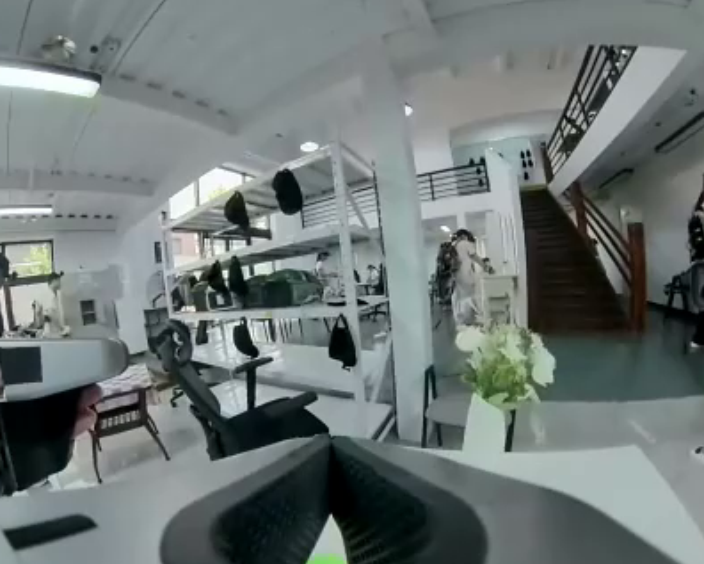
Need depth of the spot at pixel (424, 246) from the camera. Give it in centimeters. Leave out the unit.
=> 172.7
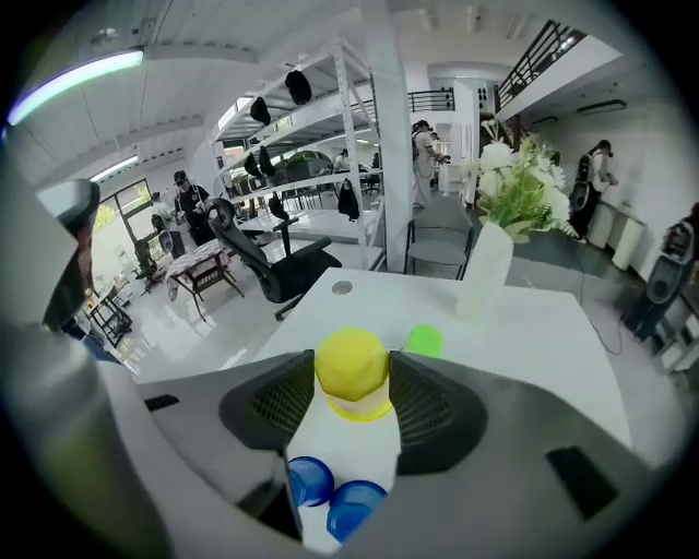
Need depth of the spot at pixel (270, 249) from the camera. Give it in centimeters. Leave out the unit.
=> 236.4
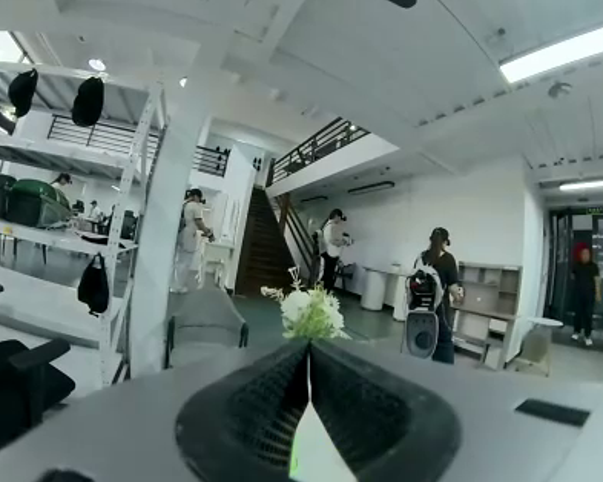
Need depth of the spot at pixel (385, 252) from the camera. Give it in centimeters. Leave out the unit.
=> 402.3
